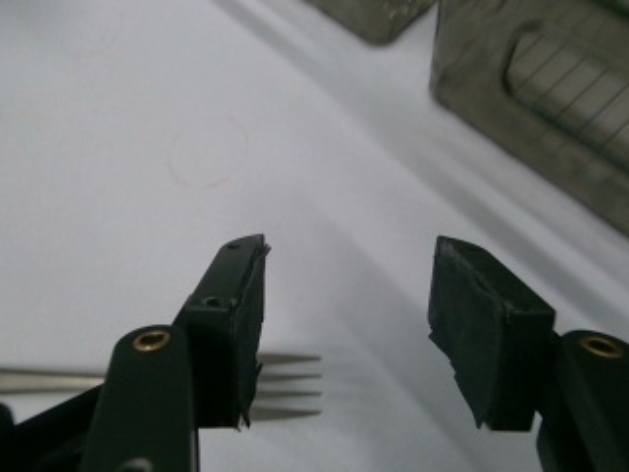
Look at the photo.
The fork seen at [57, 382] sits 17 centimeters from the camera.
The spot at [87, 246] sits 19 centimeters from the camera.
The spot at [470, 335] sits 8 centimeters from the camera.
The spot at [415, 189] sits 17 centimeters from the camera.
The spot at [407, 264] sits 16 centimeters from the camera.
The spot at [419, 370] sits 15 centimeters from the camera.
